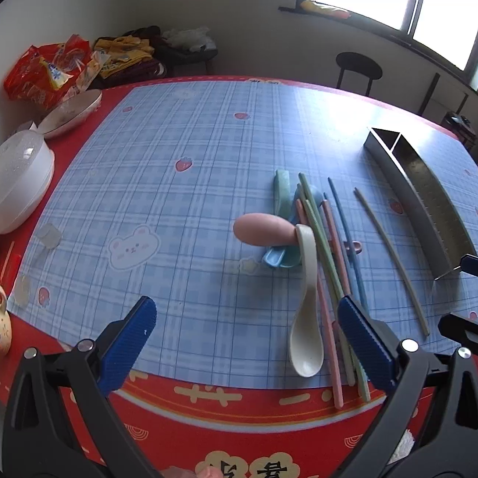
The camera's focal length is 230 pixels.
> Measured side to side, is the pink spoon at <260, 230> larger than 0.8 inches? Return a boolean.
true
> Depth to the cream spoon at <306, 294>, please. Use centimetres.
It's about 19.6 centimetres away.
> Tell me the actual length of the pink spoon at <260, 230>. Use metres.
Around 0.065 metres long.
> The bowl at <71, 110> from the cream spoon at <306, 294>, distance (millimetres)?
It's about 690 millimetres.
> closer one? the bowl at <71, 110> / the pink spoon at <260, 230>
The nearer one is the pink spoon.
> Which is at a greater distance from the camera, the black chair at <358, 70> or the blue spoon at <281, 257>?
The black chair sits farther back.
